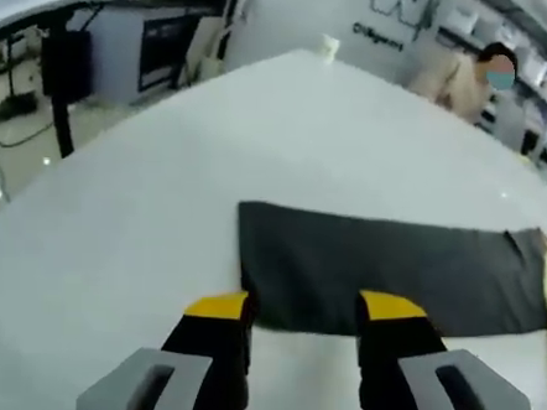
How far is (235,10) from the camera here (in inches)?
68.57

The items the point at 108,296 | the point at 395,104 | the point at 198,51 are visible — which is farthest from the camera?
the point at 198,51

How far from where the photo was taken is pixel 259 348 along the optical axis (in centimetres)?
11.8

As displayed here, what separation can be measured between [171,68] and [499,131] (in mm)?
2566

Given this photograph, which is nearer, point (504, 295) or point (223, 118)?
point (504, 295)

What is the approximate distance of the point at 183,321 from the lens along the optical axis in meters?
0.087

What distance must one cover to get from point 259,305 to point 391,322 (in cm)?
7.8

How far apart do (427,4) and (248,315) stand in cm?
279.7

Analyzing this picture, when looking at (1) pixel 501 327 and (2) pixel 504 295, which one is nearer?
(1) pixel 501 327

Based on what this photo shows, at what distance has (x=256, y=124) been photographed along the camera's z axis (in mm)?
290

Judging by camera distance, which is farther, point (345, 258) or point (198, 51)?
point (198, 51)

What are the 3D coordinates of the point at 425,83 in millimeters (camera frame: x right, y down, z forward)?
(779, -623, 1100)

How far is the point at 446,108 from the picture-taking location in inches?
44.56

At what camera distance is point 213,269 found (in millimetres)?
147

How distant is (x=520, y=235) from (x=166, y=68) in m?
2.301

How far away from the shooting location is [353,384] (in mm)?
109

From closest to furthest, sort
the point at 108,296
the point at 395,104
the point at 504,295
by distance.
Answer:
the point at 108,296
the point at 504,295
the point at 395,104

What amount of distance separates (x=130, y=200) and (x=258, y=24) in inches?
97.29

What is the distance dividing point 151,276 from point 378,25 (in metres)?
2.658

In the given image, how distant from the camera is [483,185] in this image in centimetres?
34.8

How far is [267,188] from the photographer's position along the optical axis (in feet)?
0.695

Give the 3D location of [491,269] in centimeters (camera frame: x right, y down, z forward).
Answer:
(21.6, 7.2, 19.3)

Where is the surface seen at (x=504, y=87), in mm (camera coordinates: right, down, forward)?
(1250, -620, 915)
